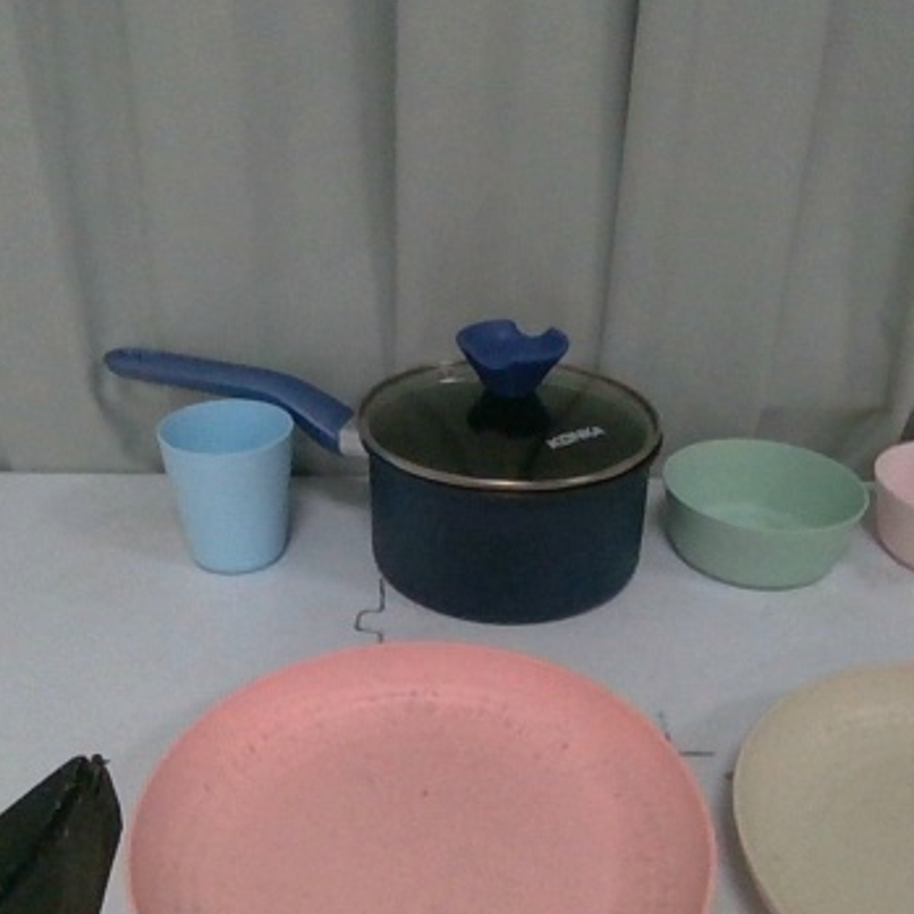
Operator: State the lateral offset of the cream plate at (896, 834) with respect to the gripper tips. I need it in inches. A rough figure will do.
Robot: Right: 7 in.
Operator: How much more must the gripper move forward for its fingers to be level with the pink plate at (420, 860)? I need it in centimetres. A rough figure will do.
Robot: 23 cm.
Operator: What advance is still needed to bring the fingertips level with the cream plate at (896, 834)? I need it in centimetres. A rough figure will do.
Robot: 23 cm.
